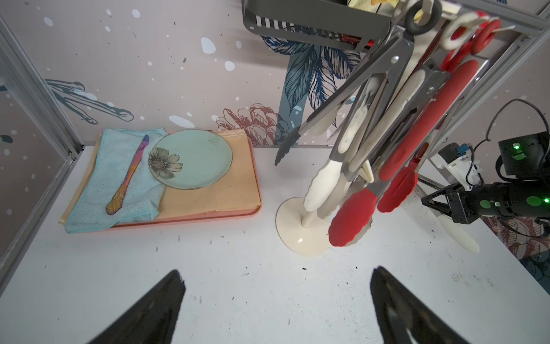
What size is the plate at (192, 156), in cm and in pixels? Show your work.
Actual span ≈ 19.7 cm
Opposite edges: (149, 159), (231, 159)
Apparent span = 231 - 149 = 82 px
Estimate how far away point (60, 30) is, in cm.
35.8
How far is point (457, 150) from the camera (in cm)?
41.4
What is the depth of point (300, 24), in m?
0.29
